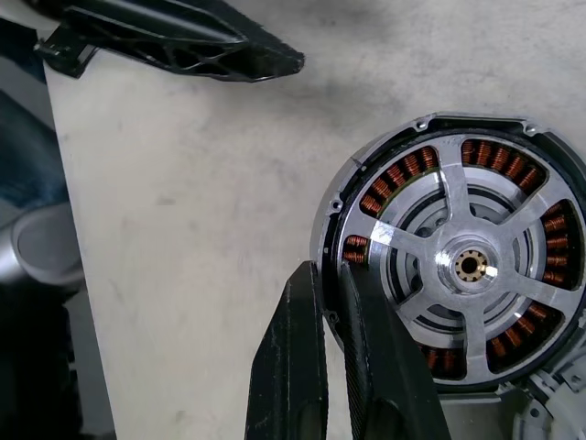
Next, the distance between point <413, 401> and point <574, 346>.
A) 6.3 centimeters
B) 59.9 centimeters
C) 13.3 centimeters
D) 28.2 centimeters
A)
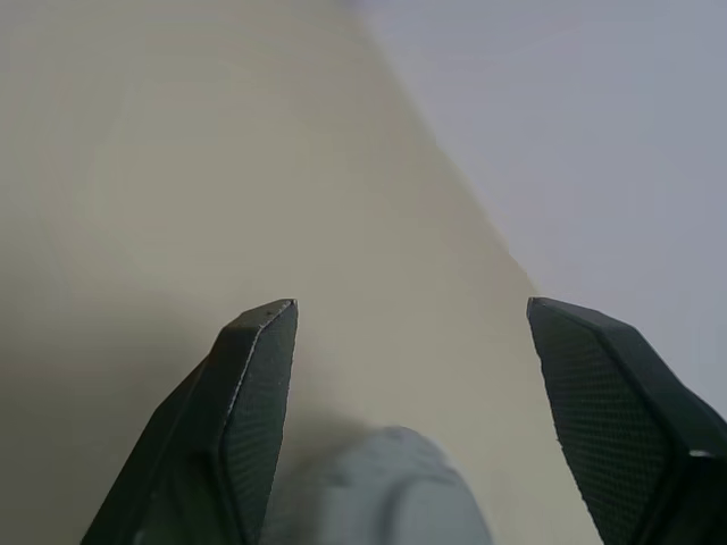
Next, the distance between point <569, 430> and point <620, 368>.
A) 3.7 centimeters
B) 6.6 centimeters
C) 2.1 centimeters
C)
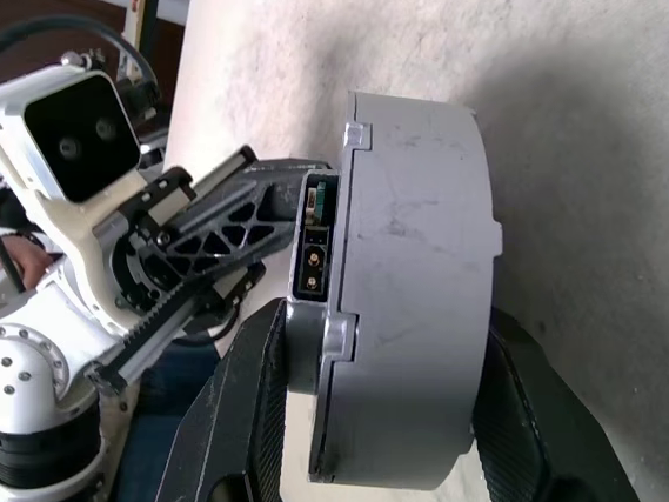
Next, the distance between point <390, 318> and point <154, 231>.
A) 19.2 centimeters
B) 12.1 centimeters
B)
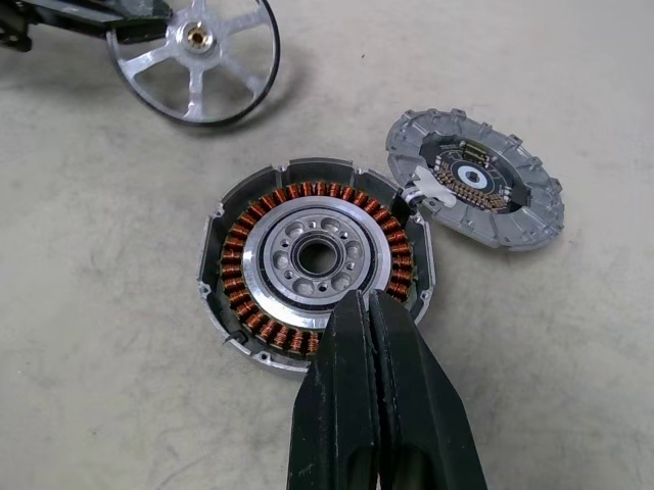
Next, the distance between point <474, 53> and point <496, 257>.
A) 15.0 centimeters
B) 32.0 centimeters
A)
